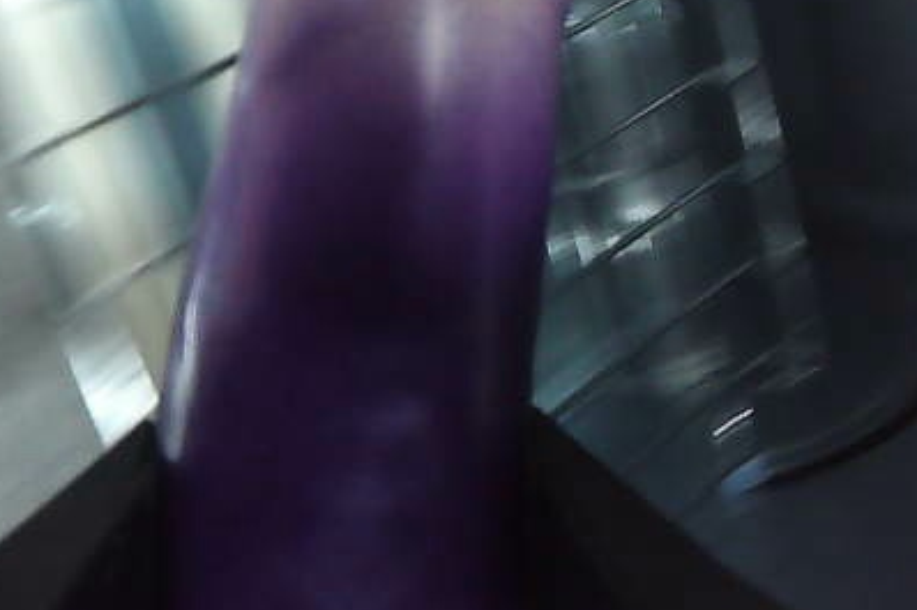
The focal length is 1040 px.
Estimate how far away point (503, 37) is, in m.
0.10
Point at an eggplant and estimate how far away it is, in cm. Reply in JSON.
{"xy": [349, 390], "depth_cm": 9.3}
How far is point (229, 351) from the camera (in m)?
0.10
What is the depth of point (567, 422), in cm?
30.7
